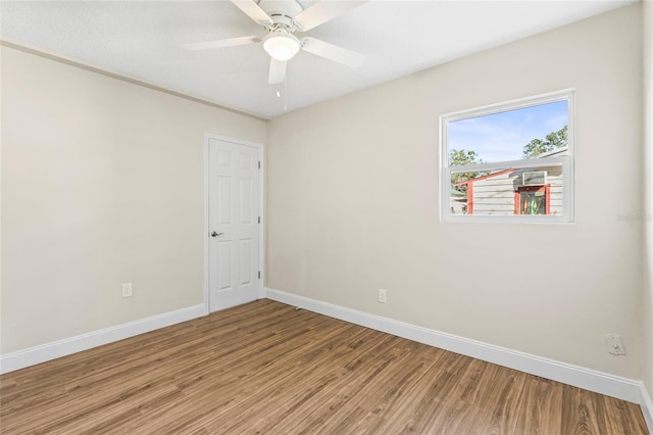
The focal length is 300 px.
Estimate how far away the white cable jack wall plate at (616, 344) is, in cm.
200.0
